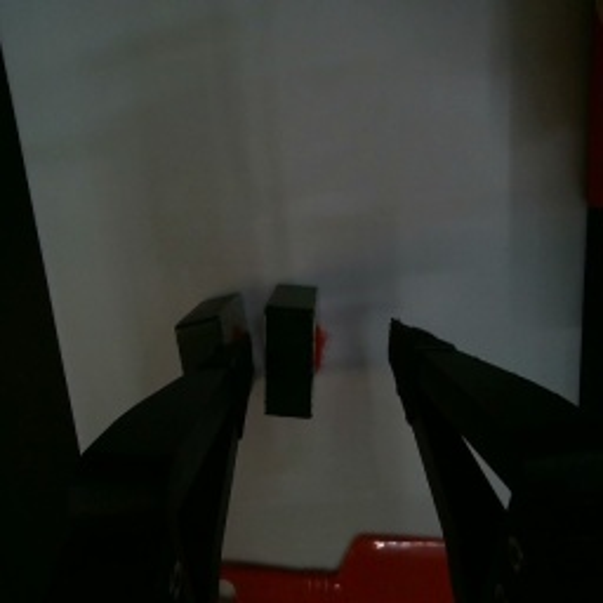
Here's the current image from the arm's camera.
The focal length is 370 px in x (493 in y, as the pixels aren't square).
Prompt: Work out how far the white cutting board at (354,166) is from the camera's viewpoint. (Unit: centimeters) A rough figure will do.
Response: Roughly 17 cm.

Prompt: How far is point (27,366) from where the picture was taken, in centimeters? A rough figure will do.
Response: That's 21 cm.

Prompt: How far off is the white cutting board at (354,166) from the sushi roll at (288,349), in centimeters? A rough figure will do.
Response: Best guess: 7 cm.

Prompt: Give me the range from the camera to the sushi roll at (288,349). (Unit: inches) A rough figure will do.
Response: That's 6 in.

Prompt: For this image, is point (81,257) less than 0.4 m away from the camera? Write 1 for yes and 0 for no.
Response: 1

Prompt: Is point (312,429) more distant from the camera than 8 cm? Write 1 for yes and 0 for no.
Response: 1

